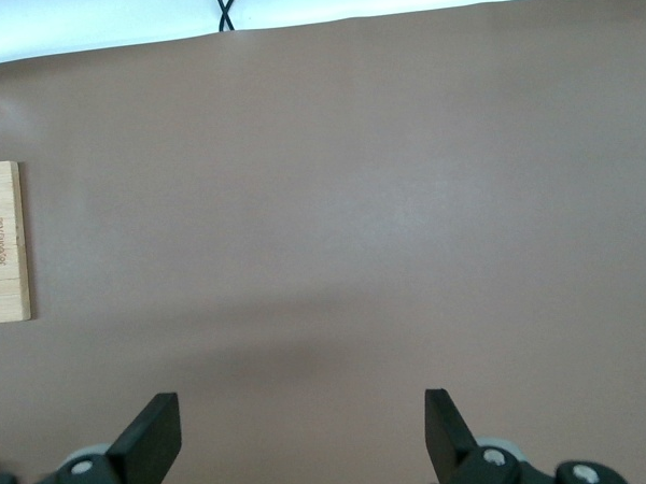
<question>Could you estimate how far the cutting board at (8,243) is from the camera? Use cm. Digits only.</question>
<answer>62.6</answer>
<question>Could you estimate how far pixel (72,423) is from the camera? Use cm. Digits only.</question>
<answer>62.6</answer>
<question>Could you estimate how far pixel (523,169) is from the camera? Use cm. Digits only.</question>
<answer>60.3</answer>
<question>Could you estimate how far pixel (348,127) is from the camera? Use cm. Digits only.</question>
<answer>61.9</answer>
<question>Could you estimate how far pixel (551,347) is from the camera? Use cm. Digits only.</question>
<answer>59.2</answer>
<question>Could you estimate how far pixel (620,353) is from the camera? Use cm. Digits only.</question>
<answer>58.6</answer>
